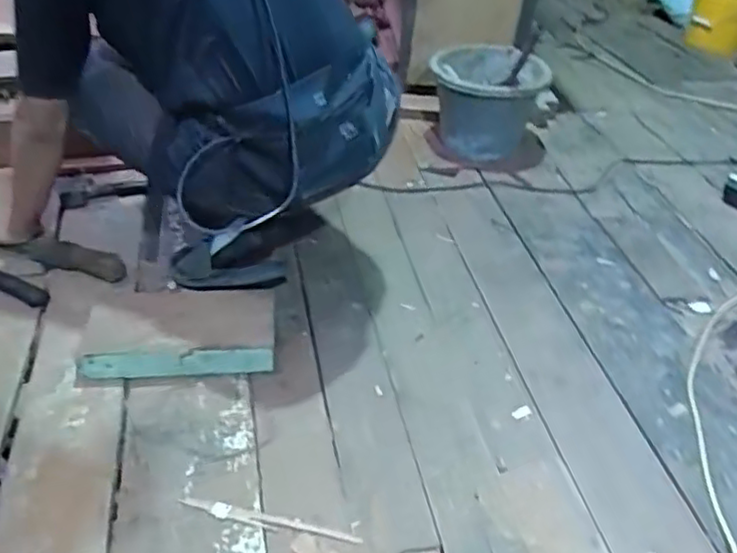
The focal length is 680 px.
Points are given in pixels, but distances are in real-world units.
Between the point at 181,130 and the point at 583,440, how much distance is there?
0.743m

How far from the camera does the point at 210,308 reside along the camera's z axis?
1056mm

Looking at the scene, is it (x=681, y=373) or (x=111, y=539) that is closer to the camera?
(x=111, y=539)

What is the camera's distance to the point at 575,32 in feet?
8.295

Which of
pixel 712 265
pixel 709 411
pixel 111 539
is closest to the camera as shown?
pixel 111 539

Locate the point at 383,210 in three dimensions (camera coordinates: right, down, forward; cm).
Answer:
(3.2, -14.0, 143.6)

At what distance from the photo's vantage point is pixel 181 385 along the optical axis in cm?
102.2

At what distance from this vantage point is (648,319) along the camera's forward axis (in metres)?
1.208

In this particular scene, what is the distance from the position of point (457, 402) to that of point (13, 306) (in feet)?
2.459

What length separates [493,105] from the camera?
1.536 metres

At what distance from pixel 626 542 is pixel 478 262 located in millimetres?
587

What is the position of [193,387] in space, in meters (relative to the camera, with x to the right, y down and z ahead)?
(-0.263, 0.167, 1.028)

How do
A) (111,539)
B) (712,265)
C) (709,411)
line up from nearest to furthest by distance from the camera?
(111,539) < (709,411) < (712,265)

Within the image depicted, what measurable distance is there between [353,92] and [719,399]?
2.409 ft

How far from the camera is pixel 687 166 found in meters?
1.645

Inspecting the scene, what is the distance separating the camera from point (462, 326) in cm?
115.2

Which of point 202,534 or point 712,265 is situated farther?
point 712,265

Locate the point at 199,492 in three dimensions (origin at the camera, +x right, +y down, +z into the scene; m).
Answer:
(-0.216, 0.277, 0.876)

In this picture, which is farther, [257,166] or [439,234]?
[439,234]

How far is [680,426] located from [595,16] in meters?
2.009

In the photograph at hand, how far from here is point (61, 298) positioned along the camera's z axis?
1.158m

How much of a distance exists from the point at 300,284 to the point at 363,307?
0.117 m

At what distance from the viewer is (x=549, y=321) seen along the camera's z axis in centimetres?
115.4
